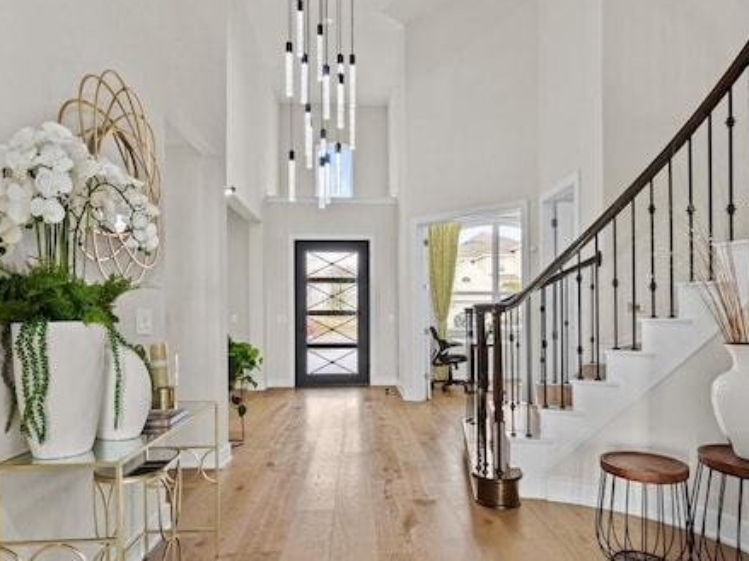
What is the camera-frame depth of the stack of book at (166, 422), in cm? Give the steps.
Edges: (148, 415), (186, 414)
Actual span parallel to the image plane ≈ 14.5 cm
Span in the image = √((186 - 148)² + (415 - 414)²) = 38 px
Focal length ≈ 530 px
Distance = focal length · actual span / span in the image = 530 · 14.5 / 38 = 202.2 cm
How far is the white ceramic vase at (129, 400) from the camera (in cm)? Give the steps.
Edges: (128, 347), (116, 441)
Actual span parallel to the image plane ≈ 31.5 cm
Span in the image = √((128 - 116)² + (441 - 347)²) = 95 px
Distance = focal length · actual span / span in the image = 530 · 31.5 / 95 = 175.7 cm
